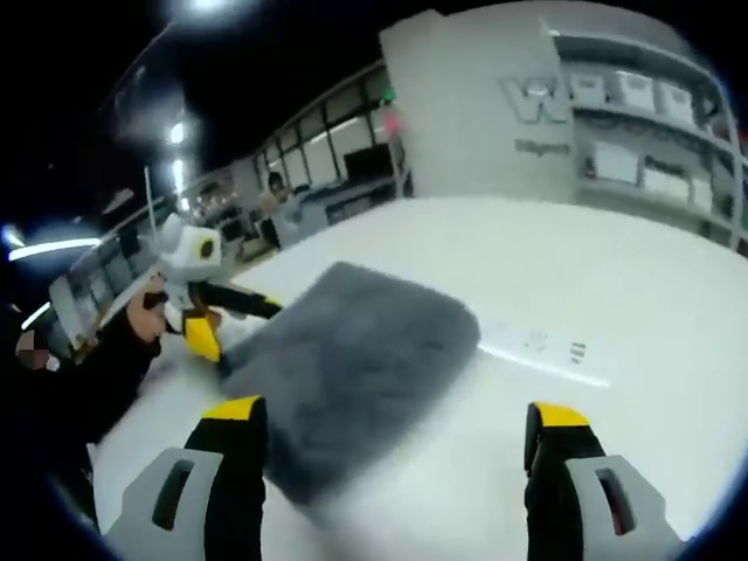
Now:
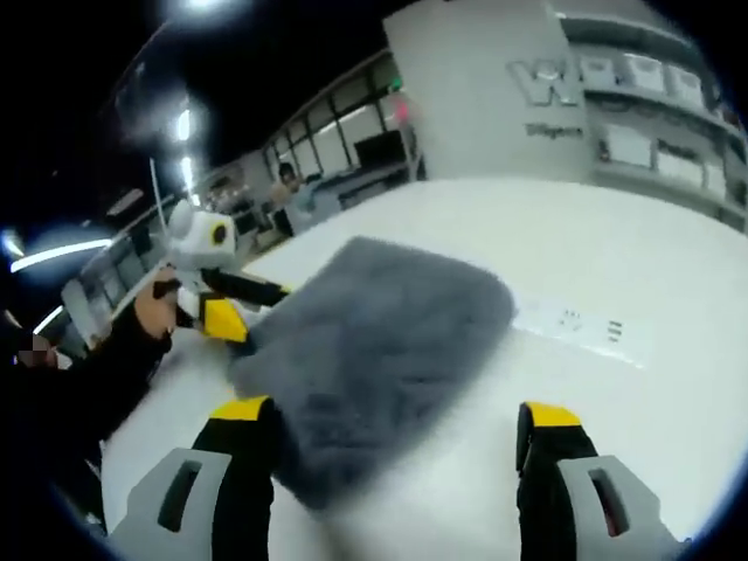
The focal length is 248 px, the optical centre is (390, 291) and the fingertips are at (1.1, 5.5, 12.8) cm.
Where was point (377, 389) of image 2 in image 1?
[354, 402]
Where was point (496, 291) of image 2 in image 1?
[461, 318]
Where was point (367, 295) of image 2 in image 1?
[349, 317]
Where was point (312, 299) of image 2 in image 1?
[298, 319]
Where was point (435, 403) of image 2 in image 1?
[399, 419]
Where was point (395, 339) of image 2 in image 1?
[372, 359]
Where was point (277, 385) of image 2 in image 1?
[266, 396]
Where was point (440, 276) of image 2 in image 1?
[413, 302]
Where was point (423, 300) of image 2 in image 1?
[398, 324]
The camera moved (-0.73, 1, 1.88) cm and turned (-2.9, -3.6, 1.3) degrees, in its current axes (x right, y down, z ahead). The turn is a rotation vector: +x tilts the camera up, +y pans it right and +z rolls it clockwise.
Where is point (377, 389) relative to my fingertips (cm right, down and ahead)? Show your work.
In image 1: (354, 402)
Lens distortion: small
Corrected for the turn = (354, 402) rotated by (2.9, 3.6, -1.3) degrees = (373, 387)
Parallax in x = 373 - 377 = -4 px, too small to triangulate
Depth ~ 13.6 cm
Right of the camera ~ -0.7 cm
Down from the camera ~ 5.7 cm
Offset = (right, down, depth) - fingertips = (-0.7, 5.7, 13.6) - (1.1, 5.5, 12.8) = (-1.8, 0.2, 0.8) cm
Would closing now pinch that exact spot? maybe
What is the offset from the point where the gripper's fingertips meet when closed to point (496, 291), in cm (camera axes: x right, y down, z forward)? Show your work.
In image 1: (461, 318)
Lens distortion: too large to triangulate
Depth ~ 16.8 cm
Right of the camera ~ 7.6 cm
Down from the camera ~ 0.0 cm
Offset = (right, down, depth) - fingertips = (7.6, 0.0, 16.8) - (1.1, 5.5, 12.8) = (6.5, -5.5, 4.0) cm
Would closing now pinch that exact spot? no
